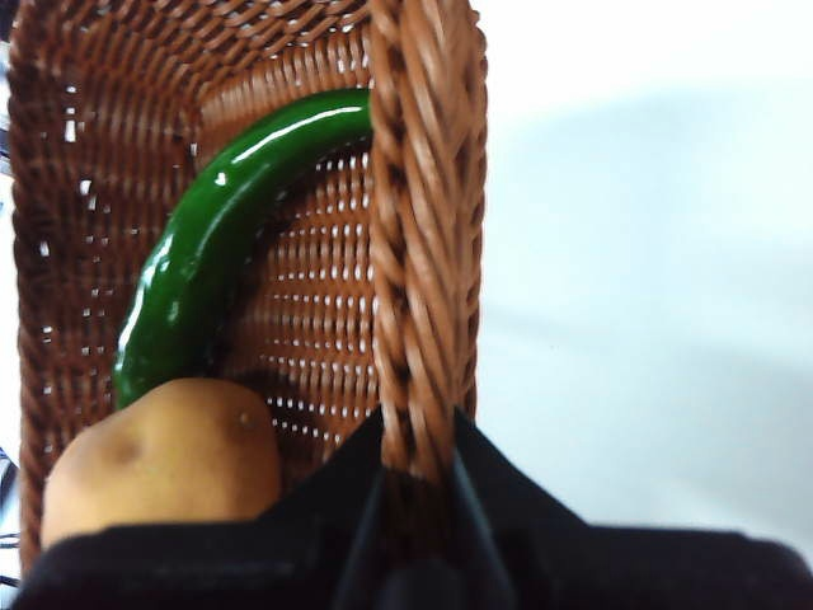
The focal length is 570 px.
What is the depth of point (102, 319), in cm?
22.1
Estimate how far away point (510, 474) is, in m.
0.10
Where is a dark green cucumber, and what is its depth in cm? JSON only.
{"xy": [217, 243], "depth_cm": 18.8}
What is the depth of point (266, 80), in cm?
20.9
